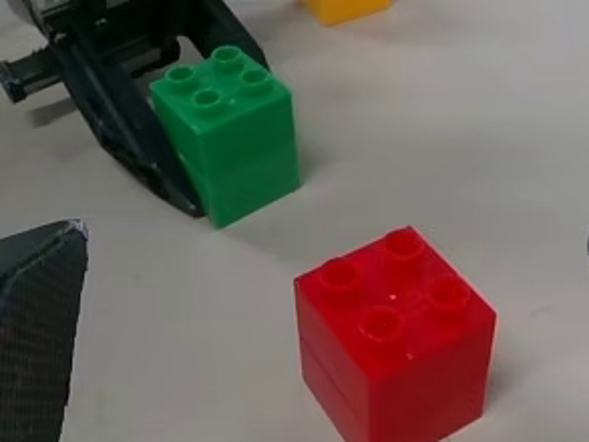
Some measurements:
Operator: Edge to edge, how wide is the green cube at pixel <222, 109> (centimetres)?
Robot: Approx. 3.6 centimeters.
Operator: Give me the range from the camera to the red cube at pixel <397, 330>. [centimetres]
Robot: Approx. 15.7 centimeters.
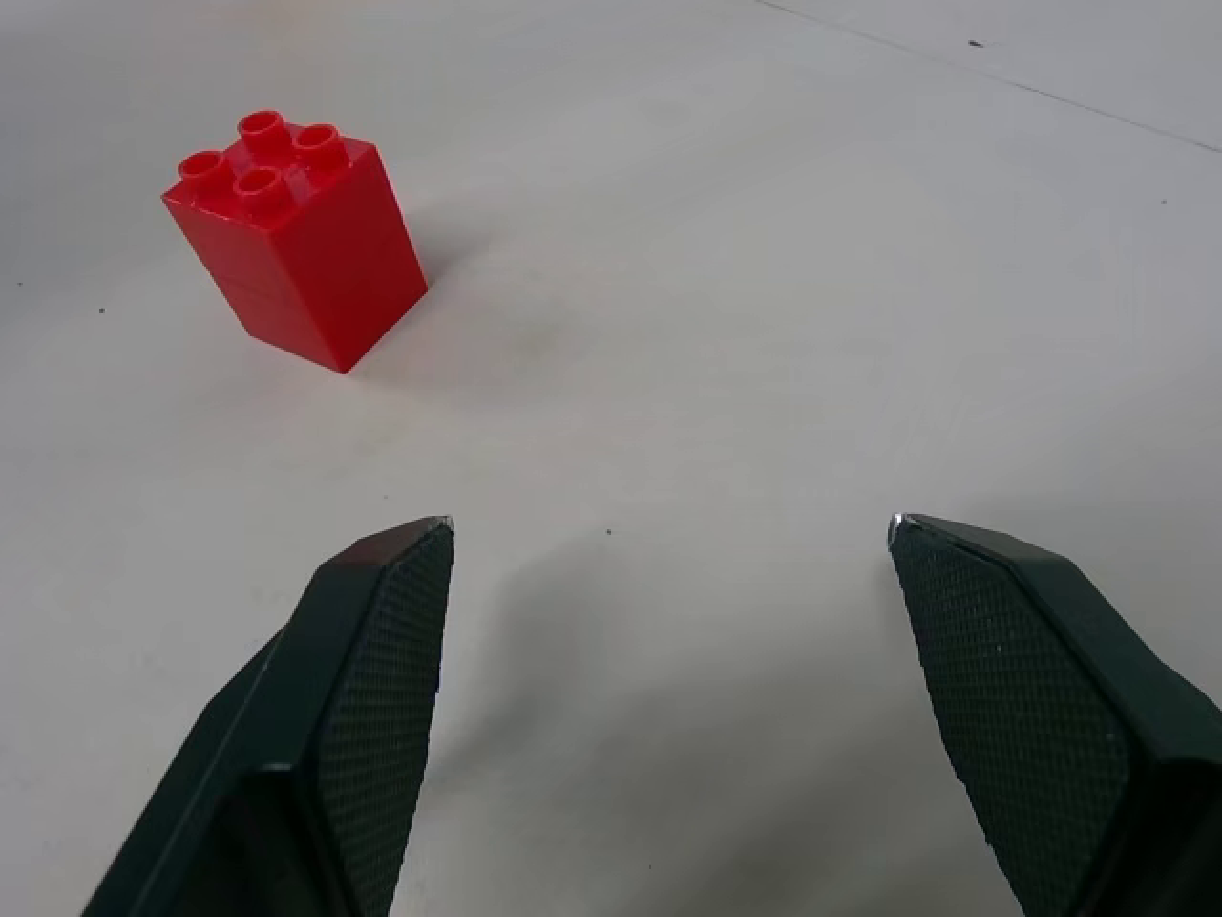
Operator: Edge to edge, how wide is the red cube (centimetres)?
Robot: Approx. 4.1 centimeters.
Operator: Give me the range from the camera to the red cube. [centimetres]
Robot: Approx. 13.4 centimeters.
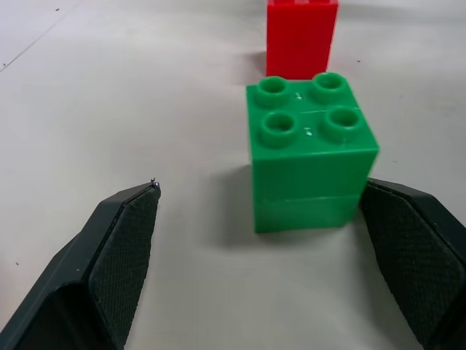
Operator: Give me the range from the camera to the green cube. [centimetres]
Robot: Approx. 7.4 centimeters.
